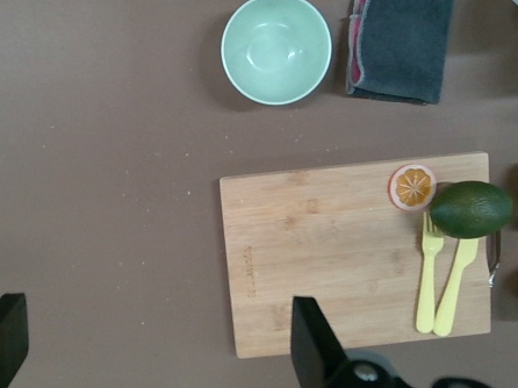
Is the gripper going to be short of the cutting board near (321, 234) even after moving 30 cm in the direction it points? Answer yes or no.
Yes.

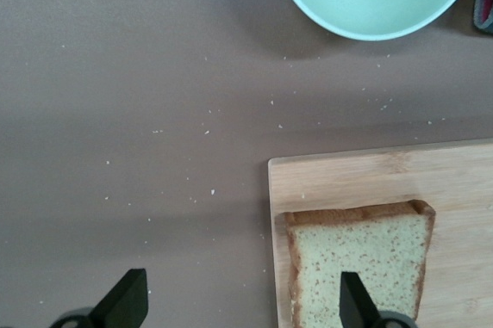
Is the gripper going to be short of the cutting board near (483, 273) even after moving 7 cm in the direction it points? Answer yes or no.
Yes.

